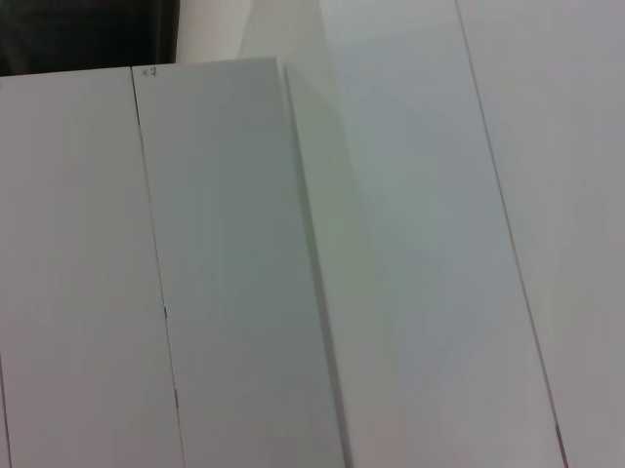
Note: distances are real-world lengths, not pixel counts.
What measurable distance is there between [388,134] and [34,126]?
0.825m

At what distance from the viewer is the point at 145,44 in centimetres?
427.9

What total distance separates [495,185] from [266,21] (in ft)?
3.052

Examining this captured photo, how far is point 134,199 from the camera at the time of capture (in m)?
1.283

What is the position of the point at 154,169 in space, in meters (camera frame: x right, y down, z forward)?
(-0.361, -0.147, 1.301)

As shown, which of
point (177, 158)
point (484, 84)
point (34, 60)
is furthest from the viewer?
point (34, 60)

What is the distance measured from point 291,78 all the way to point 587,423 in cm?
93.0

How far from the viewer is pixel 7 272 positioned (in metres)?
1.216

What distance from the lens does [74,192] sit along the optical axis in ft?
4.155

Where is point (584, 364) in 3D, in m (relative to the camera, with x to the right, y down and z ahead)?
(0.252, 0.122, 0.567)

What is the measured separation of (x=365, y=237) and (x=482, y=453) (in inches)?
15.46

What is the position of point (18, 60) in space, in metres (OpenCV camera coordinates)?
(-2.101, -1.223, 4.162)

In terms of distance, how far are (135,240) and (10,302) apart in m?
0.271

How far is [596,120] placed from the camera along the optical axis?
0.519m

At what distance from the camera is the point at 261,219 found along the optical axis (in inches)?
51.72

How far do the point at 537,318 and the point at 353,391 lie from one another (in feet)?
1.960

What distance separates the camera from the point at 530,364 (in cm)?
64.0

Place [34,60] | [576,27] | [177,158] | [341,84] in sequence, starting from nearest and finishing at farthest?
[576,27] < [341,84] < [177,158] < [34,60]

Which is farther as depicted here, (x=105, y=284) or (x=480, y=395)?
(x=105, y=284)

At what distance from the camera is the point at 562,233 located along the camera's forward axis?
57.3 cm

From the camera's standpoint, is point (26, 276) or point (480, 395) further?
point (26, 276)

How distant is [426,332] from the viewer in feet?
2.775

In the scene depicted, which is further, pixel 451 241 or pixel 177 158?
pixel 177 158
